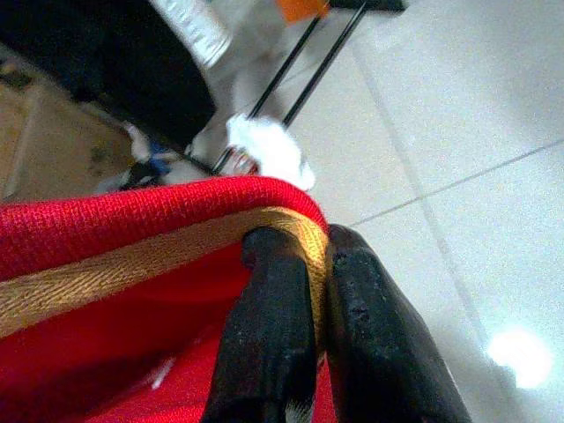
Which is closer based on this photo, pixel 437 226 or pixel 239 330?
pixel 239 330

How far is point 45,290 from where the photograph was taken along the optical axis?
0.076 m

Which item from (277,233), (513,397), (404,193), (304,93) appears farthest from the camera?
(304,93)

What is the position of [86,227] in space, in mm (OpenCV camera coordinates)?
(-43, 4, 77)

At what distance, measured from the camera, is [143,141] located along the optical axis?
115.6 cm

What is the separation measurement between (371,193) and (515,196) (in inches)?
10.39

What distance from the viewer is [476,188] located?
0.662m

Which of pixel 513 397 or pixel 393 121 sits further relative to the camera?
pixel 393 121

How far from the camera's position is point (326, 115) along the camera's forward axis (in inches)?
36.03

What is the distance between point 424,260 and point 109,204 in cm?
67.0

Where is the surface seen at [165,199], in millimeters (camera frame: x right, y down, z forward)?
(-28, -2, 84)

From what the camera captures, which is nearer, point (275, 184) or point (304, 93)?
point (275, 184)

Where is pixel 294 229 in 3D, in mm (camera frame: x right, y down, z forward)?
(3, 5, 89)

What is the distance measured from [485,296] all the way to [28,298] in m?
0.669

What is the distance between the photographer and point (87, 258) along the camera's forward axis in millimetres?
80

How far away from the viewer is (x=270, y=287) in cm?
6.5

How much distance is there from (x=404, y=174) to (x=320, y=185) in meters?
0.195

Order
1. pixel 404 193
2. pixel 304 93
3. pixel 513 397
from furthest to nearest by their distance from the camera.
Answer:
1. pixel 304 93
2. pixel 404 193
3. pixel 513 397

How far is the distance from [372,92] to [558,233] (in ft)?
1.611

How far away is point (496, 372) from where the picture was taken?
0.557 metres

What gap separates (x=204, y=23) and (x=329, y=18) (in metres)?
0.537

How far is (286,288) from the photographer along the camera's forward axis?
6.5 cm

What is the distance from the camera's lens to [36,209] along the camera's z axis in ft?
0.247
